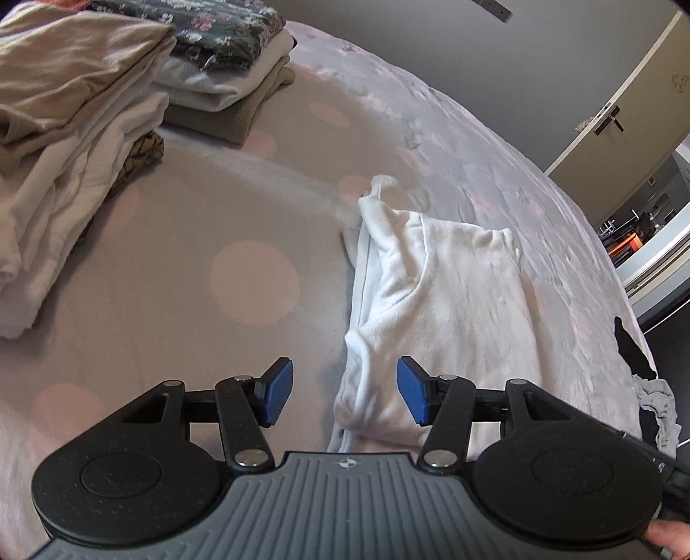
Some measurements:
Let me know the depth of the spot at x=509, y=414. -> roughly 3.1 inches
Roughly how far is the spot at x=611, y=402 from the spot at x=226, y=126 in the actual scene? -> roughly 28.0 inches
Which one is deeper in the image, the spot at x=611, y=402 or the spot at x=476, y=269? -> the spot at x=611, y=402
The spot at x=236, y=350 — depth? -> roughly 7.9 inches
is the camera less than 23 inches away from the spot at x=157, y=164
Answer yes or no. -> yes
camera to the spot at x=226, y=126 distance pls -> roughly 11.3 inches
